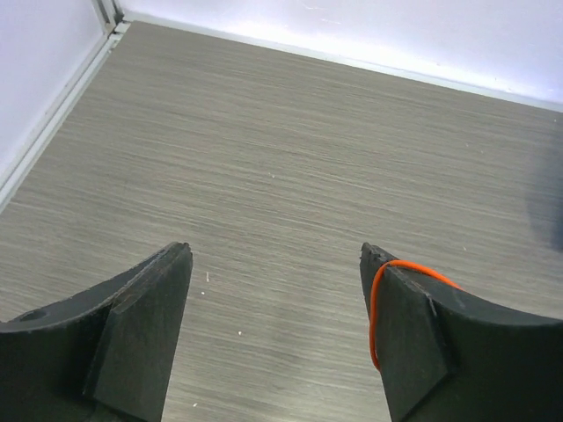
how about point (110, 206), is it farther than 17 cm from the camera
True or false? true
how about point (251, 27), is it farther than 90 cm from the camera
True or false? false
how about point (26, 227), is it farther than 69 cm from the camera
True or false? false
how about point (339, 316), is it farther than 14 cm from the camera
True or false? true
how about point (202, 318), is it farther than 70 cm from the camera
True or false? false
